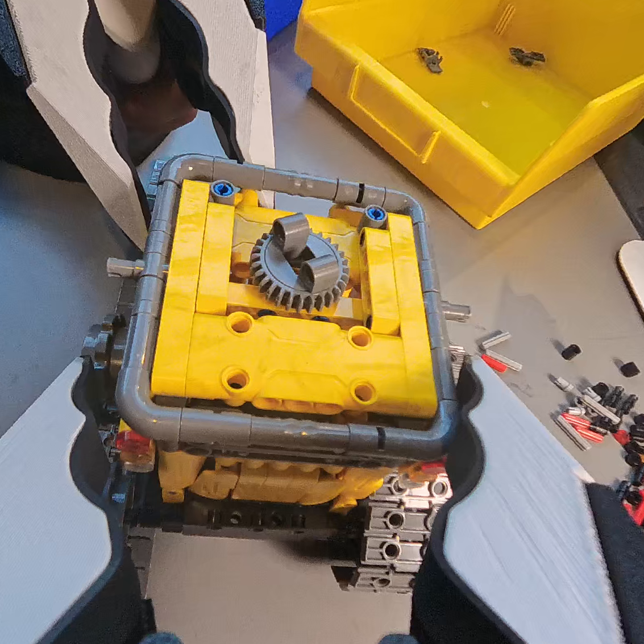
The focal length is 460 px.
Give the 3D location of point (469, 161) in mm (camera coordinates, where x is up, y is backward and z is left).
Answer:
(98, -323, -91)

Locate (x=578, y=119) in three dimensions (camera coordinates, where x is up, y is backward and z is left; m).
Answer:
(0.105, -0.282, -0.136)

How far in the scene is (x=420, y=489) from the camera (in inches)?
6.35

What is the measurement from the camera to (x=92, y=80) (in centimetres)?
15.7

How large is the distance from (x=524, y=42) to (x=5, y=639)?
634 mm

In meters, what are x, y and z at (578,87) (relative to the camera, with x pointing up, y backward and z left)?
(0.224, -0.522, -0.249)

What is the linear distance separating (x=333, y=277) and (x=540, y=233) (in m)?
0.300

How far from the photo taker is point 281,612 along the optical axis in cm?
17.9

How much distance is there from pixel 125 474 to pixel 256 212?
0.333ft

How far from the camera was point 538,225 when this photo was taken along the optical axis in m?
0.384

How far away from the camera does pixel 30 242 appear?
0.257m

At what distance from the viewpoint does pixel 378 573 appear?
6.25 inches

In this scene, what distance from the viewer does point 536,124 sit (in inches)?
18.23

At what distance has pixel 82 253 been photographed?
26.1 centimetres

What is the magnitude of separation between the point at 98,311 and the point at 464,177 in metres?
0.246

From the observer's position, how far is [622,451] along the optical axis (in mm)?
277
